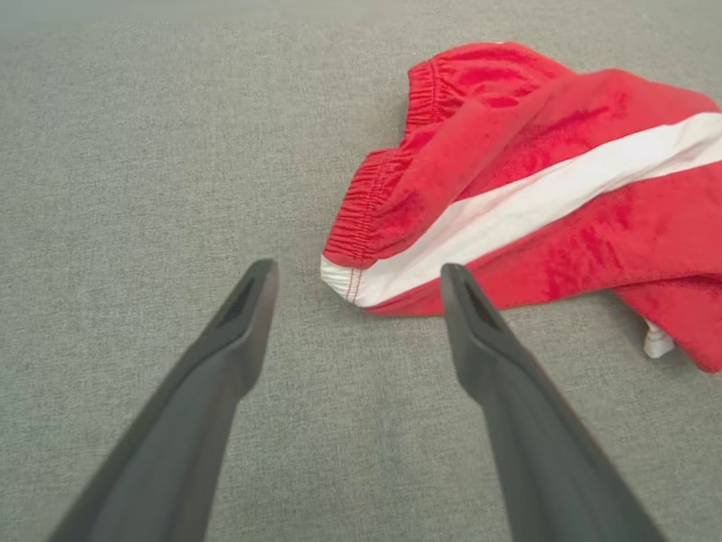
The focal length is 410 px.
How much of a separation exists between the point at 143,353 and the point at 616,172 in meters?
0.259

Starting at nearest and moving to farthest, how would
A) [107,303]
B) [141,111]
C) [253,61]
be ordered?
1. [107,303]
2. [141,111]
3. [253,61]

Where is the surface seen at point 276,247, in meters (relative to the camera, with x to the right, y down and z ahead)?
(-0.049, -0.014, 0.233)

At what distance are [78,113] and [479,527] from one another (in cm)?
35.4

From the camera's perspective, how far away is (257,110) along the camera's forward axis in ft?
0.898

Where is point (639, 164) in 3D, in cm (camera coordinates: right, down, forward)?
(14.1, -5.4, 20.5)

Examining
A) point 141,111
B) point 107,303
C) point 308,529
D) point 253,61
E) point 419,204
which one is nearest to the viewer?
point 419,204

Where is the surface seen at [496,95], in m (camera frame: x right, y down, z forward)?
(0.069, -0.090, 0.205)

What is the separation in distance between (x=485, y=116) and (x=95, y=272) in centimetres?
22.1

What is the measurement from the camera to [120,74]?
287 mm

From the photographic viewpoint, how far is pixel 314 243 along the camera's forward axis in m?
0.235

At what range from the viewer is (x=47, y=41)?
0.308 metres

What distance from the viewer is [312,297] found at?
0.734 ft

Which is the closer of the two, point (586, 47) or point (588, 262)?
point (588, 262)

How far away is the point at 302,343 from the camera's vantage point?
0.215 m

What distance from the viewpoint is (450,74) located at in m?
0.237

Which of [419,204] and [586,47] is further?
[586,47]

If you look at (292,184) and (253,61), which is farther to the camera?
(253,61)

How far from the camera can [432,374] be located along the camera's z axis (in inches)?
8.42

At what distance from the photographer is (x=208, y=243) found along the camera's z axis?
0.762 ft

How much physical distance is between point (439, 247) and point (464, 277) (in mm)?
102

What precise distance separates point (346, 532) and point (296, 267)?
5.22 inches

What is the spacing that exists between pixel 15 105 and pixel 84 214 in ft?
0.418
